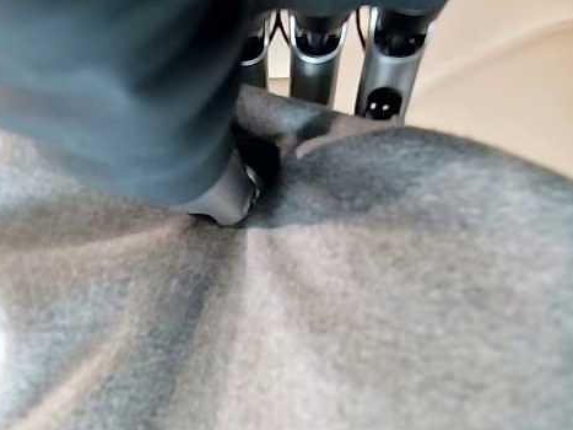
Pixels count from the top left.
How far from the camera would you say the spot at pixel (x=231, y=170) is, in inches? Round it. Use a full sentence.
The spot at pixel (x=231, y=170) has a depth from the camera of 4 inches.
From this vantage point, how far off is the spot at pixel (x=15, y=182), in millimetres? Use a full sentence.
The camera sees the spot at pixel (x=15, y=182) at a depth of 87 millimetres.
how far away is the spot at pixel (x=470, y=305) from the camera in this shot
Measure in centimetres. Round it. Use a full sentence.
From where the picture was taken, the spot at pixel (x=470, y=305) is about 10 centimetres away.
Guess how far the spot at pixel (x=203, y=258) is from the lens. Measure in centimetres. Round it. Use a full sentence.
The camera is separated from the spot at pixel (x=203, y=258) by 10 centimetres.
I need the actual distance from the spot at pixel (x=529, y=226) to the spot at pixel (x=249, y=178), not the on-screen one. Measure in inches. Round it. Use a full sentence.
From the spot at pixel (x=529, y=226) to the spot at pixel (x=249, y=178) it is 3 inches.
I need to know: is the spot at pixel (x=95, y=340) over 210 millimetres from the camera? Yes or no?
no
